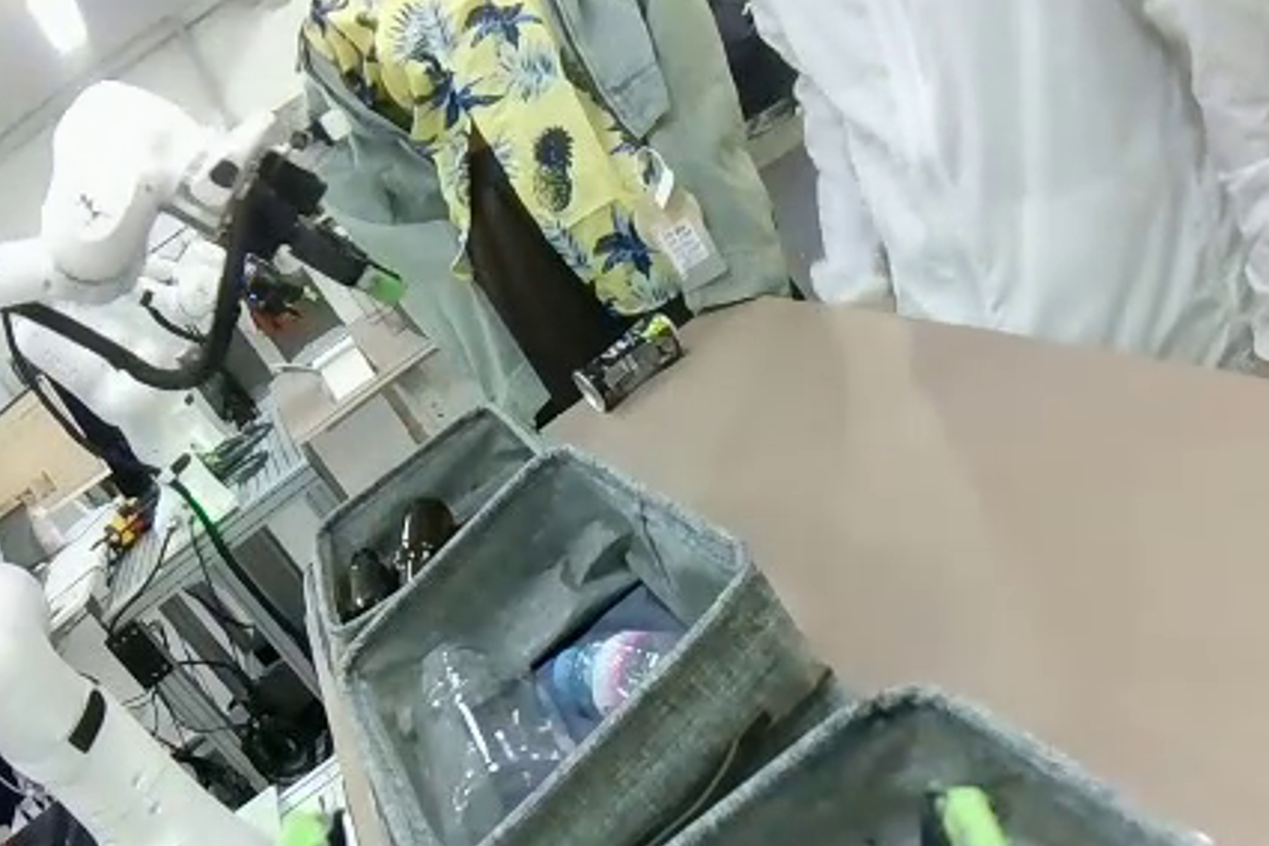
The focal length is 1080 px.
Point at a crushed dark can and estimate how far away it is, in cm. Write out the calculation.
Pixel: (618, 373)
Endpoints: (584, 398), (674, 329)
Apparent size = sqrt((674 - 584)**2 + (398 - 329)**2) = 113 px
Actual size ~ 11.7 cm
Distance from the camera = focal length * actual size / apparent size = 1080 * 11.7 / 113 = 111.8 cm
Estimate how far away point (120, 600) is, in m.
2.231
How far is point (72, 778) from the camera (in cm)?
86.3
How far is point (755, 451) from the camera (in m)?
0.835
